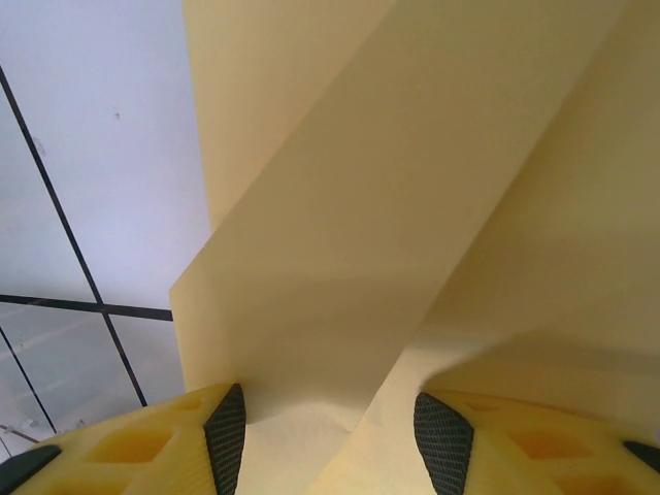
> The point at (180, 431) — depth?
approx. 68 mm
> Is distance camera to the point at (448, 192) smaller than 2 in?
no
